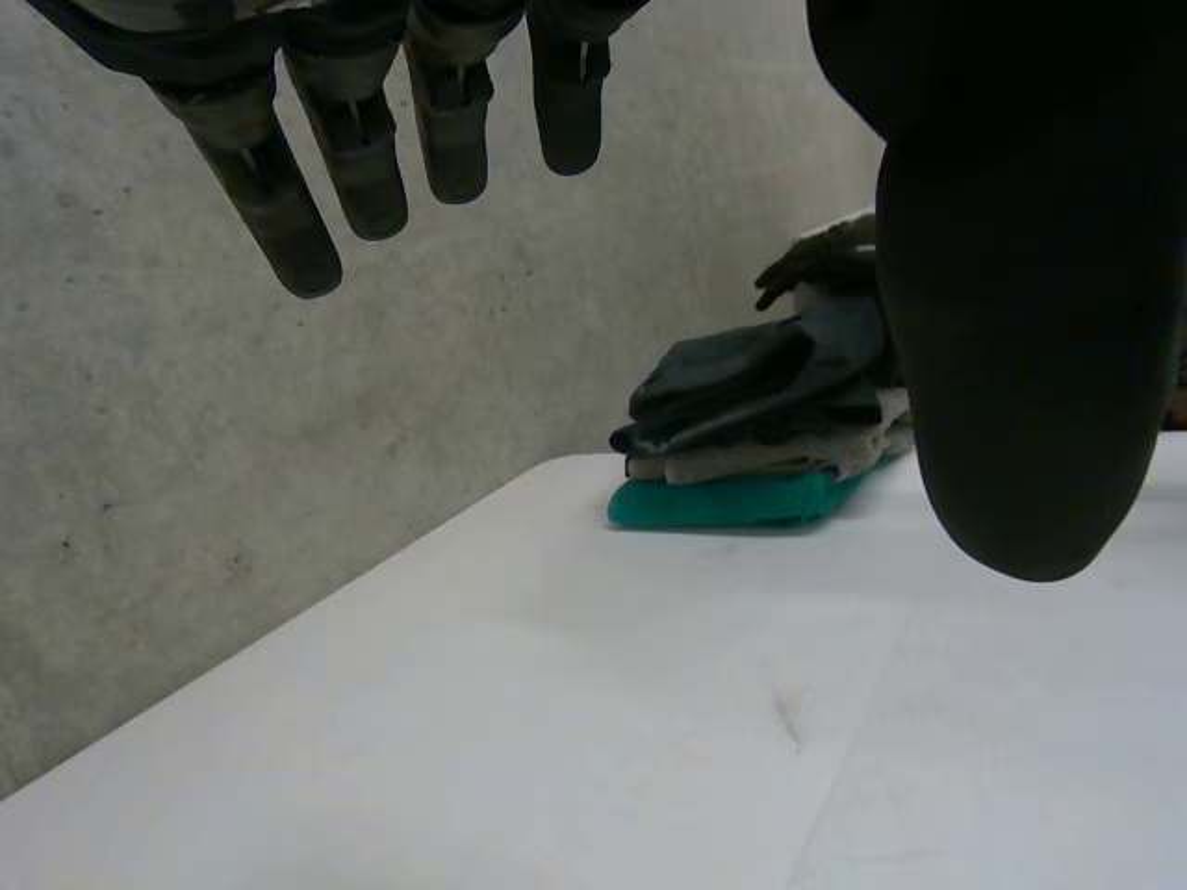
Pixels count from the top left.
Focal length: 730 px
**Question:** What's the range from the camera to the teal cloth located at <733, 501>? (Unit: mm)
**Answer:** About 597 millimetres

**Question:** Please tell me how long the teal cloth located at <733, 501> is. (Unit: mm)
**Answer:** About 210 millimetres

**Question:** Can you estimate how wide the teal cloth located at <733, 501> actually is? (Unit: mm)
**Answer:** About 45 millimetres

